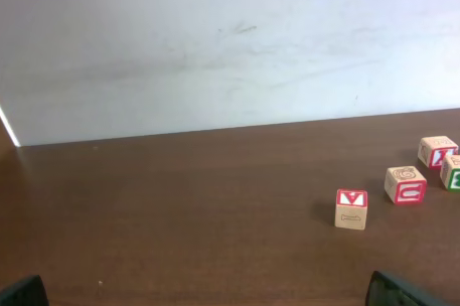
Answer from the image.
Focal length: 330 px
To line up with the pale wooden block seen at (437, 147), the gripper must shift right.
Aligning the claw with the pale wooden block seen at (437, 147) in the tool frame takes 11.3in right and 3.0in down.
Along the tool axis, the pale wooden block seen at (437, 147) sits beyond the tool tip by 12.2in.
